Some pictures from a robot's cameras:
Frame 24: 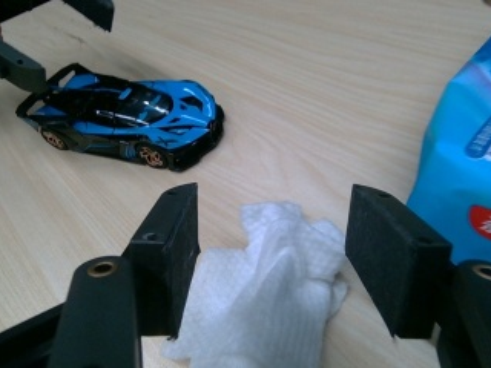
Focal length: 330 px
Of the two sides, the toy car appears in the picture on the left.
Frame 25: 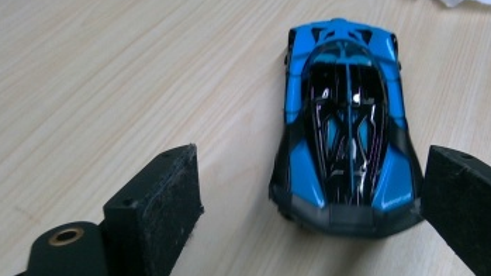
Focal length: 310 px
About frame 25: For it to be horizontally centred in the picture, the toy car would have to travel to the left.
